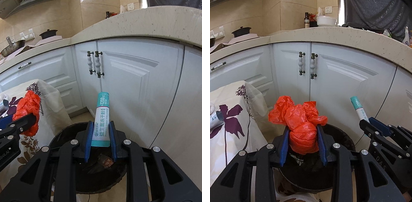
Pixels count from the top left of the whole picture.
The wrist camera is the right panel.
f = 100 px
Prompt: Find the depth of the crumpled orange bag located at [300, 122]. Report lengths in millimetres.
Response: Roughly 105 millimetres.

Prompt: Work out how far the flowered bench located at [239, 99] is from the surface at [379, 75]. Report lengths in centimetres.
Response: Roughly 40.9 centimetres.

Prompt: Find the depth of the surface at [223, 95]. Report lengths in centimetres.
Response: Roughly 22.0 centimetres.

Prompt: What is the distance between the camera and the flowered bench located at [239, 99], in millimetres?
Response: Roughly 206 millimetres.

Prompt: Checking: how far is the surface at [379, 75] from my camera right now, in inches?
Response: Roughly 9.0 inches.

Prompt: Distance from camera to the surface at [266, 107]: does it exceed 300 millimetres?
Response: Yes.

